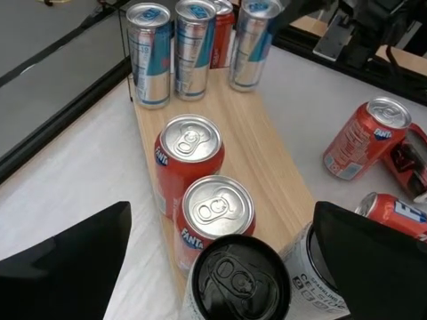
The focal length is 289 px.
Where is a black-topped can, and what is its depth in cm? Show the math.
Position in the image: (237, 277)
Edge pixels: (190, 277), (288, 277)
Size in pixels = 288 - 190 = 98 px
Actual size ≈ 5.4 cm
Distance = focal length · actual size / size in pixels = 289 · 5.4 / 98 = 15.9 cm
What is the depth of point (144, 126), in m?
0.415
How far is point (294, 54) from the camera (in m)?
0.621
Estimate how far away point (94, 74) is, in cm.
185.0
